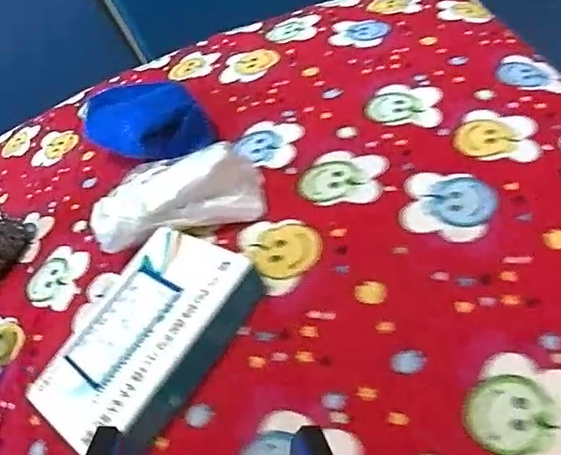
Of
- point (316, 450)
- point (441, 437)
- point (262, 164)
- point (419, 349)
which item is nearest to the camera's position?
point (316, 450)

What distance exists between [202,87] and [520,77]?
0.192 metres

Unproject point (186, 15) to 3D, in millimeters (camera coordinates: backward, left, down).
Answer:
(-565, 103, -258)

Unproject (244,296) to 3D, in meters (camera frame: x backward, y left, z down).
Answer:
(-0.179, 0.013, 0.024)

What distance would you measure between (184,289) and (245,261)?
0.024 metres

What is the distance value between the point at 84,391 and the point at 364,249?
0.377 ft

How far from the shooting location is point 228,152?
20.5 centimetres

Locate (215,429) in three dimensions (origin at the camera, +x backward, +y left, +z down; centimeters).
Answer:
(-15.9, 2.1, 6.8)

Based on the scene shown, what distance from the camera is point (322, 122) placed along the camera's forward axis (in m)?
0.254

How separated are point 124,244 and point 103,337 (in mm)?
51

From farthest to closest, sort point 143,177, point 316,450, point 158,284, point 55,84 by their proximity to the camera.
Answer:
point 55,84
point 143,177
point 158,284
point 316,450

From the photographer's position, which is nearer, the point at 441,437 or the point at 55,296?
the point at 441,437

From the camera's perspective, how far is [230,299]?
173 mm

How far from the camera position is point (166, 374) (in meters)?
0.156

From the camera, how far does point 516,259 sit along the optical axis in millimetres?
169

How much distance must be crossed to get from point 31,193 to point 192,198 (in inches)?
6.00

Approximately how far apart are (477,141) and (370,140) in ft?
0.165

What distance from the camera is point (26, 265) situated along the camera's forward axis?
25.2 centimetres

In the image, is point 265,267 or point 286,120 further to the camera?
point 286,120

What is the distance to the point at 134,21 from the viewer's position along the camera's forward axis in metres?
0.548

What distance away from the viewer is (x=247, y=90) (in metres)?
0.296

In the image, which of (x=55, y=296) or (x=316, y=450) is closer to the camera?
(x=316, y=450)

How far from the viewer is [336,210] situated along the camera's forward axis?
210 millimetres
